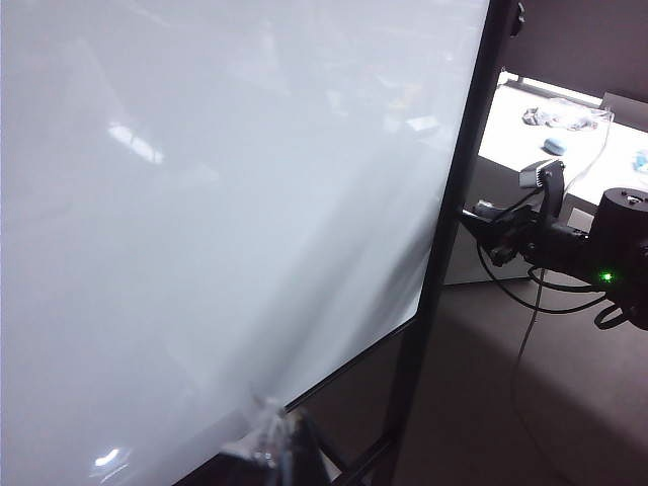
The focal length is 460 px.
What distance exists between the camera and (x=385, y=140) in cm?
47.4

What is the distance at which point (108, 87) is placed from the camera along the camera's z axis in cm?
27.1

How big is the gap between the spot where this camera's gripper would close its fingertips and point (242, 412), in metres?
0.463

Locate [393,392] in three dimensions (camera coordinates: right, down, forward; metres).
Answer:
(0.120, 0.294, 0.913)

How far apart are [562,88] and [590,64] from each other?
120mm

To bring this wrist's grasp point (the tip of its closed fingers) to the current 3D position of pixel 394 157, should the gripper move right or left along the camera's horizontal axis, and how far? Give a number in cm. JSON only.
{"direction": "right", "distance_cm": 7.6}

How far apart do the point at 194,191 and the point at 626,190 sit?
0.455 metres

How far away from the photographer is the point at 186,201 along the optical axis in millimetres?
343

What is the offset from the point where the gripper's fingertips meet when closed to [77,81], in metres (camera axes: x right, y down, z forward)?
(-0.133, -0.129, 0.163)

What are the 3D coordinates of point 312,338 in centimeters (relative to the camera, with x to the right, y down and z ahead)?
(-2.4, 11.4, 55.2)

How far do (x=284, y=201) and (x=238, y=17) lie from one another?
15.6cm

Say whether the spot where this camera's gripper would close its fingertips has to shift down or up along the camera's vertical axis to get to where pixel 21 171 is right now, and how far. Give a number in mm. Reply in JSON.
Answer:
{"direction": "up", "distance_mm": 79}

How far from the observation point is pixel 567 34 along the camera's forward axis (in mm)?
1520

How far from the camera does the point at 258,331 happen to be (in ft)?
1.556

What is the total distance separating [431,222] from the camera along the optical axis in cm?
62.9

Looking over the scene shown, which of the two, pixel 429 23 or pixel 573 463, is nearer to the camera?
pixel 429 23

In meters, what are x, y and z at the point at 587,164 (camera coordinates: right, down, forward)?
(0.632, -0.198, 1.146)

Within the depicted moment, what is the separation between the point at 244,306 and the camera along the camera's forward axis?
1.446 feet

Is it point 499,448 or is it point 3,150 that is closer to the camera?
point 3,150

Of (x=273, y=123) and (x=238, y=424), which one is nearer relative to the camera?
(x=273, y=123)

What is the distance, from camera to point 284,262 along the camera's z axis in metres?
0.451

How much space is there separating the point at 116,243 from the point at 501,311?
174.6 cm

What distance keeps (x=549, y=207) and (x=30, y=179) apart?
0.519 metres

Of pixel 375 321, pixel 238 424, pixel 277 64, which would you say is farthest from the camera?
pixel 375 321

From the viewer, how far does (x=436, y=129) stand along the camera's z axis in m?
0.532

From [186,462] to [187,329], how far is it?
0.182 metres

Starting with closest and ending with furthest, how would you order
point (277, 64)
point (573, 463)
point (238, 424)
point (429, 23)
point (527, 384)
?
point (277, 64), point (429, 23), point (238, 424), point (573, 463), point (527, 384)
